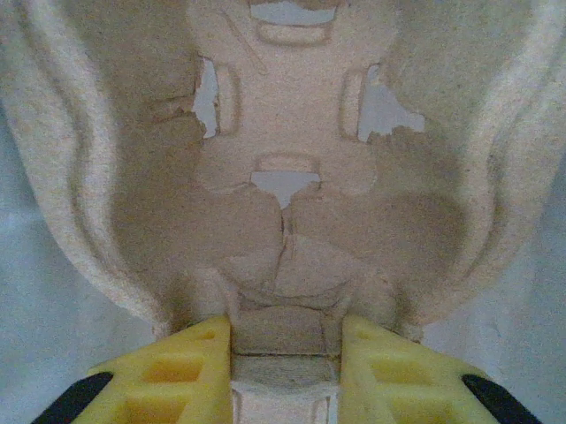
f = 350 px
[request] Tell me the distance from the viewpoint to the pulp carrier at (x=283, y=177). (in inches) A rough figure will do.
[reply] 4 in
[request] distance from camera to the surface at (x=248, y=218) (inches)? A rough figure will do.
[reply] 4 in
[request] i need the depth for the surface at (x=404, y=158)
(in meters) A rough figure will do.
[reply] 0.09 m
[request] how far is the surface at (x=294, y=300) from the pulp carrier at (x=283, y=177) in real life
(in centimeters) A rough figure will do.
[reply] 4 cm
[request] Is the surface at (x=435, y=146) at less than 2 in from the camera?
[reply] no
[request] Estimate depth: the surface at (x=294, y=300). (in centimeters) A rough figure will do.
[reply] 9 cm
